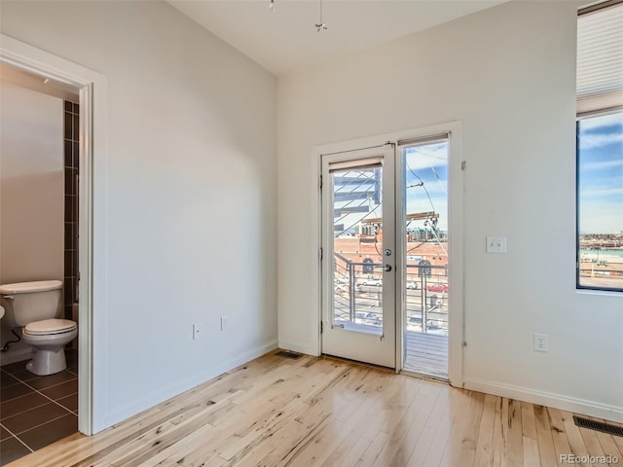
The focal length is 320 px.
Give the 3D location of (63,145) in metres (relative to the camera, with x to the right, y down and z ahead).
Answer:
(-2.81, -1.00, 3.59)

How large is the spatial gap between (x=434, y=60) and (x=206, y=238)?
248 cm

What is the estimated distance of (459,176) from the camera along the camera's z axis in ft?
8.42

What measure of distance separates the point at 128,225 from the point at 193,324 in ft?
3.18

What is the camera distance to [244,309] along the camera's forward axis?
10.3 feet

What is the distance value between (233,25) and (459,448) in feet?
11.4

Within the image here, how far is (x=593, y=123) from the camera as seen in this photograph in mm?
2322

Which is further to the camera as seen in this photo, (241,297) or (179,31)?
(241,297)

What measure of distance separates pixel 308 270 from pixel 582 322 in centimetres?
225

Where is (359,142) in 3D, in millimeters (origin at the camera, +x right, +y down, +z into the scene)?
(462, -873, 3037)

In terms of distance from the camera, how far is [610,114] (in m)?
2.28

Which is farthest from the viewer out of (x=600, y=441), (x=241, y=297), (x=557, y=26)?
(x=241, y=297)

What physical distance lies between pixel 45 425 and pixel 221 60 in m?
3.09

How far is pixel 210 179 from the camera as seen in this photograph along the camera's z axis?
9.20 feet

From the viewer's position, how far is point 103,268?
2.03m

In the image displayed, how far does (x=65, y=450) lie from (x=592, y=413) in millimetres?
3320

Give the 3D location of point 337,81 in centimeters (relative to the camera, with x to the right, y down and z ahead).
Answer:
(26, -153, 317)

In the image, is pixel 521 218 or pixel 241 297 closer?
pixel 521 218

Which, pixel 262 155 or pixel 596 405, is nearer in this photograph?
pixel 596 405

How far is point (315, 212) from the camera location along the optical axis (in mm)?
3283

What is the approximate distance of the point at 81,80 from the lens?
76.8 inches

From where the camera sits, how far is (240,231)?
10.2 feet

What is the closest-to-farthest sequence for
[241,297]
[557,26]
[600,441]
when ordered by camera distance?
[600,441] → [557,26] → [241,297]
